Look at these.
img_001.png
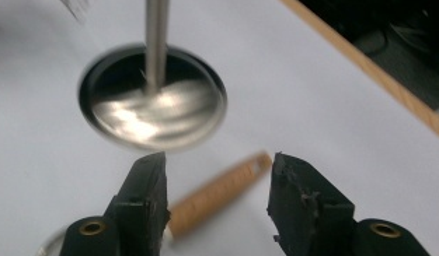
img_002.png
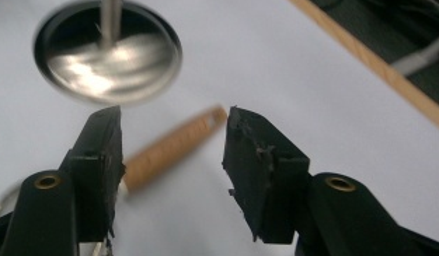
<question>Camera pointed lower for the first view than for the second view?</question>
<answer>no</answer>
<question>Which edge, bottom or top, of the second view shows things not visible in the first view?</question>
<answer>bottom</answer>
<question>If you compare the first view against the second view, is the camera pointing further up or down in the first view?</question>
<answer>up</answer>
